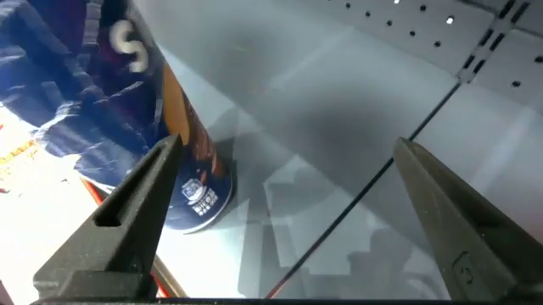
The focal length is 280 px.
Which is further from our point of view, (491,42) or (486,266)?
(491,42)

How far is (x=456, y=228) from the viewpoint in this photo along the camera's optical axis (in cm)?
8.1

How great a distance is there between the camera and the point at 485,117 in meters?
0.24

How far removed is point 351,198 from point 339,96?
110mm

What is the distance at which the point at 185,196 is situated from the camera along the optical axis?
16.6 cm

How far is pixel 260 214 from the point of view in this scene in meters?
0.21

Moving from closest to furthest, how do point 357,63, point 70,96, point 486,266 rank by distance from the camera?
point 486,266 → point 70,96 → point 357,63

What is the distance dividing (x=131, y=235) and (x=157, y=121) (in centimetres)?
6.3

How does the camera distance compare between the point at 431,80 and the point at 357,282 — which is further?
the point at 431,80

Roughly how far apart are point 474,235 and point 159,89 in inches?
4.93

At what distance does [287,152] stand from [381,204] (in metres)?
0.09

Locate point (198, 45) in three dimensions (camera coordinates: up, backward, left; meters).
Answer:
(0.131, -0.338, 0.087)

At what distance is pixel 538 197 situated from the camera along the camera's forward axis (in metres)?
0.21

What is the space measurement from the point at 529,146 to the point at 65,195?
387 millimetres

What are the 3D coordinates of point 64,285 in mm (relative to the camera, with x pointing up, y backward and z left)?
(-28, -59, 44)

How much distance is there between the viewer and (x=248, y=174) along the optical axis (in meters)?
0.23

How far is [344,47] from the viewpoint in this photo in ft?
0.99

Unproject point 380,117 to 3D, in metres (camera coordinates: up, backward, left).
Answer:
(0.033, -0.259, -0.103)

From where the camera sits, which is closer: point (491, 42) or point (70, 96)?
point (70, 96)

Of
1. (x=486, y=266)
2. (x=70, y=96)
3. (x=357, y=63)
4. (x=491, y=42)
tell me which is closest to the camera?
(x=486, y=266)

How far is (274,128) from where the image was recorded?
26.2 cm

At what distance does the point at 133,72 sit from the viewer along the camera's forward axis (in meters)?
0.11

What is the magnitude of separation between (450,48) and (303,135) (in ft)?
0.52
